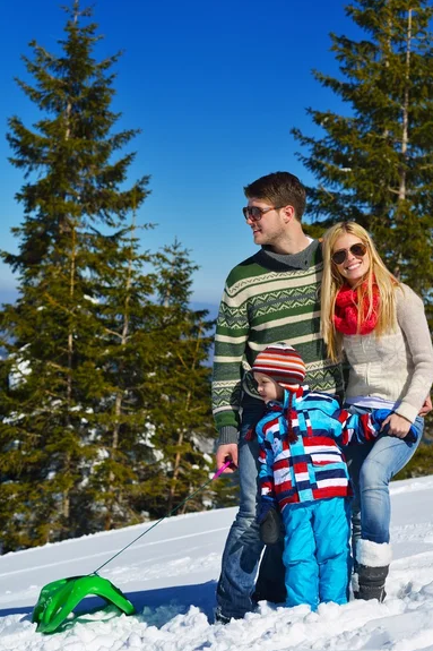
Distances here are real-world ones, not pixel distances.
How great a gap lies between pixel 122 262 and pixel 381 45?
7.84 m

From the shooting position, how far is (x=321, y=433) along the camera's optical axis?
2.97m

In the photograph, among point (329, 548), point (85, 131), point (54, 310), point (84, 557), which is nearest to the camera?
point (329, 548)

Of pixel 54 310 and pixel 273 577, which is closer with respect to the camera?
pixel 273 577

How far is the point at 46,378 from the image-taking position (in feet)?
49.3

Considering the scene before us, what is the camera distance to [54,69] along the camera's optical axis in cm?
1778

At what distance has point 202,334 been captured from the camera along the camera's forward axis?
59.8 ft

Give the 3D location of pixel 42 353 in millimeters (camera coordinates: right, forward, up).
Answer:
(-3971, 15584, -645)

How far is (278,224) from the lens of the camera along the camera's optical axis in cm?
310

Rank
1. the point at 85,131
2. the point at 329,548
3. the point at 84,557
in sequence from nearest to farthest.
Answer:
the point at 329,548
the point at 84,557
the point at 85,131

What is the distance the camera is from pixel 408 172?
15211mm

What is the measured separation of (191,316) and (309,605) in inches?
616

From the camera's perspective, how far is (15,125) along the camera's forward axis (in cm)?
1721

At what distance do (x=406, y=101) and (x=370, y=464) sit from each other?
46.2 feet

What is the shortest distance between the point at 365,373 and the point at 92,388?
12.4 metres

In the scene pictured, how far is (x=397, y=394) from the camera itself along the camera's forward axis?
2.98 m

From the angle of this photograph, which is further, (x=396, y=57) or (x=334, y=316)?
(x=396, y=57)

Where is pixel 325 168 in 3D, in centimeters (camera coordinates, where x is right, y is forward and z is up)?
(243, 1533, 351)

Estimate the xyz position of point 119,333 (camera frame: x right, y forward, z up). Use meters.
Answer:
(-2.32, 16.31, -0.19)

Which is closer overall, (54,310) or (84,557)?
(84,557)

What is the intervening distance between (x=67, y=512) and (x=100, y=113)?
10.0 m

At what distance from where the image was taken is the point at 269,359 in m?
2.99

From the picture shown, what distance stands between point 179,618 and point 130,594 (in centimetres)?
113
